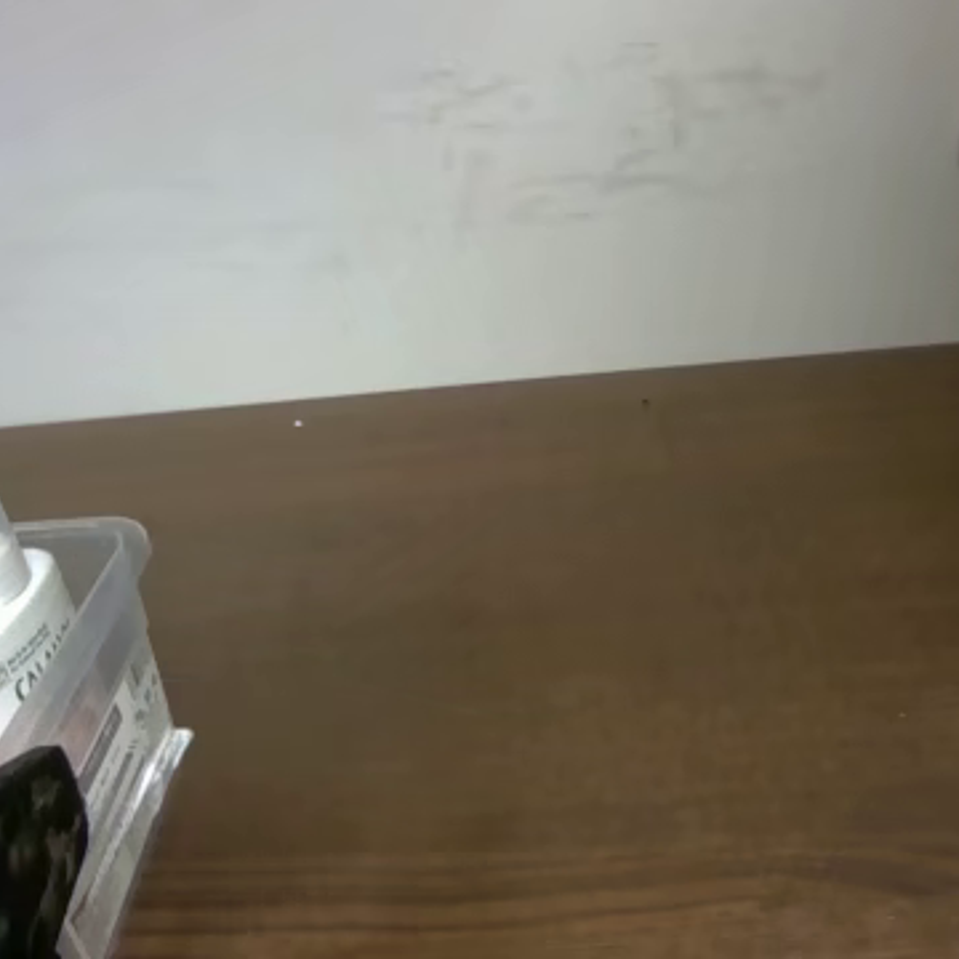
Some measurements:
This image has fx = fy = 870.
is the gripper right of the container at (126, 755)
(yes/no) Yes.
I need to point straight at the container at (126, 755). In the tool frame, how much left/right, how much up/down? Left: 12.1 cm, down: 12.7 cm.
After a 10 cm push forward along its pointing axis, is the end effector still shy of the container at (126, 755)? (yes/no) Yes.
